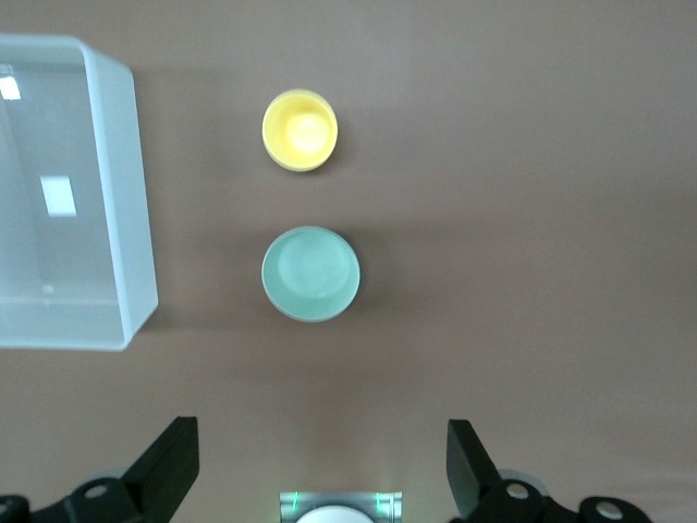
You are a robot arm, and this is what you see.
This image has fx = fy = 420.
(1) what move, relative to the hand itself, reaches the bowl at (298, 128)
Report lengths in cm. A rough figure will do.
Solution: Left by 5 cm; up by 19 cm; forward by 35 cm.
